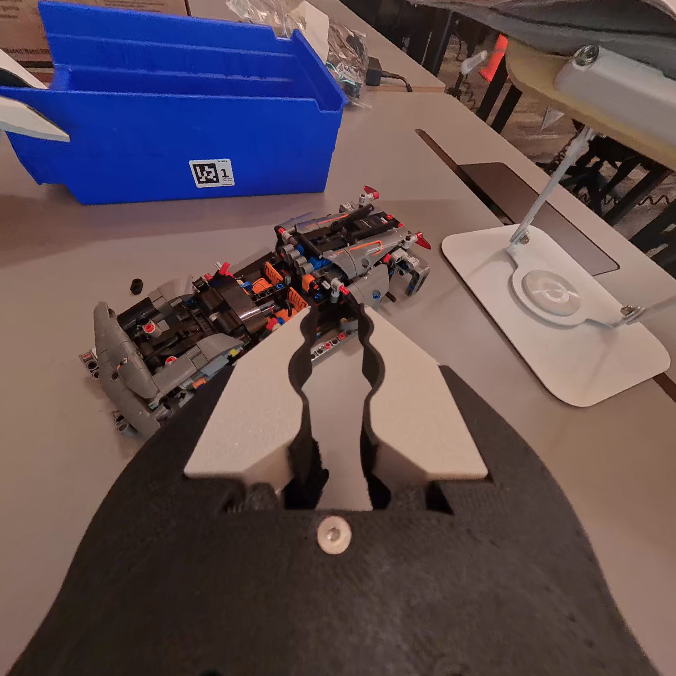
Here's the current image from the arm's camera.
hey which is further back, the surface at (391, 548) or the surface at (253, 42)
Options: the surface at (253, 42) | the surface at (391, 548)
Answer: the surface at (253, 42)
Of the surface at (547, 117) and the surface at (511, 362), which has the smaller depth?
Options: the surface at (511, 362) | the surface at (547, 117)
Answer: the surface at (511, 362)
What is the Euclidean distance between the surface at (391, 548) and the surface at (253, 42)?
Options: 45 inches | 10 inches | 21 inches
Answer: 21 inches
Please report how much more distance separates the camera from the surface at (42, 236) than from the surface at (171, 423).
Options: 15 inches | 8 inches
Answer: 8 inches
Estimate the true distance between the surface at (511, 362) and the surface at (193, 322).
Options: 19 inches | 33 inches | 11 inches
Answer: 11 inches
